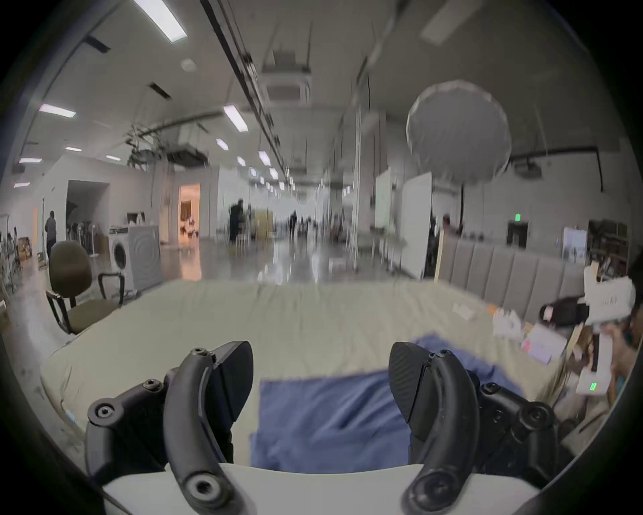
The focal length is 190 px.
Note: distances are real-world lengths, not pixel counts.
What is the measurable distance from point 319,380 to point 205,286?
910mm

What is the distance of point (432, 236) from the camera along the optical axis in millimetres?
3993

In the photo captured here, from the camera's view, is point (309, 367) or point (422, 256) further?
point (422, 256)

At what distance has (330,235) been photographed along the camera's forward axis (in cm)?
769.0

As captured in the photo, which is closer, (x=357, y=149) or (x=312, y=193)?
(x=357, y=149)

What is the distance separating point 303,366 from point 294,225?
7.248m

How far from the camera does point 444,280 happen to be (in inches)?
50.65

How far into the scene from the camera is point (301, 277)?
10.336 ft

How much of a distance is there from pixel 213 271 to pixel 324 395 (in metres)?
3.408

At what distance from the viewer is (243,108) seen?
3.715m

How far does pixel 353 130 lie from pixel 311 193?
312.0cm

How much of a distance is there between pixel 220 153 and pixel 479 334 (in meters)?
8.773

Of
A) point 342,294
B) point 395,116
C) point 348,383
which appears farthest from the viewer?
point 395,116

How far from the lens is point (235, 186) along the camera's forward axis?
6.942 metres

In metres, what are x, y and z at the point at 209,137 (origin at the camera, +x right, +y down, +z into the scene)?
(-4.560, -4.864, 5.834)

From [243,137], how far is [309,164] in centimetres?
300.4

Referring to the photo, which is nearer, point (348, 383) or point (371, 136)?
point (348, 383)

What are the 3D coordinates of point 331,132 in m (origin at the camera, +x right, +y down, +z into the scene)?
(0.392, -5.238, 6.830)

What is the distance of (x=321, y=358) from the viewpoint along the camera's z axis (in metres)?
0.496

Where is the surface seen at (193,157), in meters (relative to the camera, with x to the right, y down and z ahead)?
(-4.642, -3.655, 5.241)

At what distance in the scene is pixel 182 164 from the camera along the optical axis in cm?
544.3

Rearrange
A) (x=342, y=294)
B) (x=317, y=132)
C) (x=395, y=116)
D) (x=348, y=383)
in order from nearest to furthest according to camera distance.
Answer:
1. (x=348, y=383)
2. (x=342, y=294)
3. (x=395, y=116)
4. (x=317, y=132)

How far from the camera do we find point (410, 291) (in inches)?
42.13
